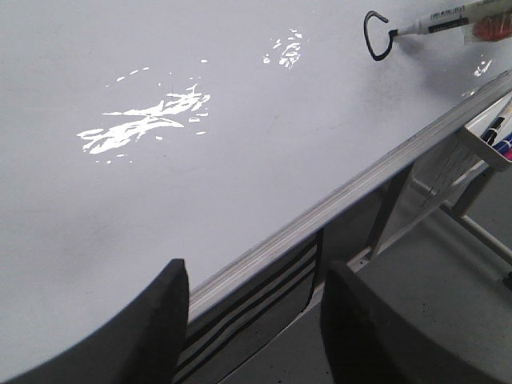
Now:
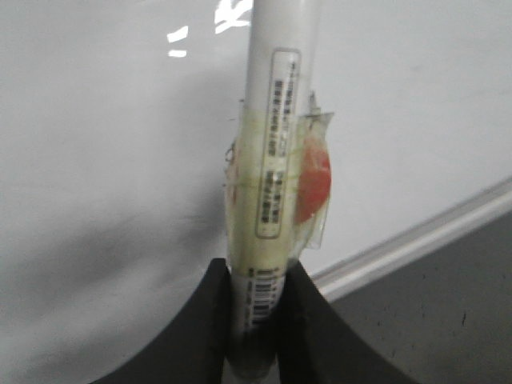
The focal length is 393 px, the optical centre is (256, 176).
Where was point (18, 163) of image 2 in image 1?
[25, 197]
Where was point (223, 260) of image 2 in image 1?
on the gripper
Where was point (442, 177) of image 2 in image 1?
[301, 180]
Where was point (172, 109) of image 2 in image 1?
[122, 152]
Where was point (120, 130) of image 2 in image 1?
[90, 168]
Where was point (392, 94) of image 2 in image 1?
[256, 131]
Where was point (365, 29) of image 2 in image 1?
[231, 96]
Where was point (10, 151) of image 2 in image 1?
[20, 190]
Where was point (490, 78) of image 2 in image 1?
[312, 116]
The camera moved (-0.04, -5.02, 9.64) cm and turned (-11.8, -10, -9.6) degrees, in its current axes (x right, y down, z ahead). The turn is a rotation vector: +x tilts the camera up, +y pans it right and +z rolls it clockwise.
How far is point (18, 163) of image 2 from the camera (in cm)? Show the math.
Same point in image 1: (25, 197)
Lens distortion: small
With the camera's turn undone = (25, 197) rotated by (11.8, 10, 9.6) degrees = (112, 86)
Shift in x = 112 − 18 = 94 px
Pixels from centre = 112 − 256 = -144 px
Depth = (focal length × move right − pixels from centre × move ahead) ÷ shift = (393 × (-0.04) − (-144) × 9.64) ÷ 94 = (-15.72 − (-1388.16)) ÷ 94 = 1372.44 ÷ 94 = 14.6 cm
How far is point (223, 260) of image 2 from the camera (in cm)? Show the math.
Same point in image 1: it moves with the camera, so can't triangulate
Depth ≈ 11.0 cm
